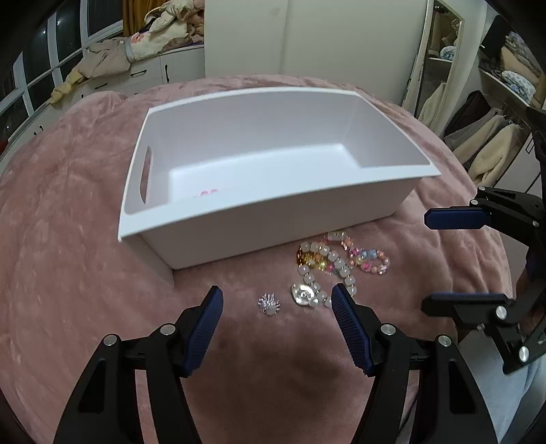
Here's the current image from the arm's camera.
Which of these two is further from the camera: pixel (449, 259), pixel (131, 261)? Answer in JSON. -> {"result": "pixel (449, 259)"}
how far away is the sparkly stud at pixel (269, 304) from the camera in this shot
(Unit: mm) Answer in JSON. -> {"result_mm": 184}
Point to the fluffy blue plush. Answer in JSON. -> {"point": null}
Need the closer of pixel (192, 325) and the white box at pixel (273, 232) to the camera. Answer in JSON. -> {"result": "pixel (192, 325)"}
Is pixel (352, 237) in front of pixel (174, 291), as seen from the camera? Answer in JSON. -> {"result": false}
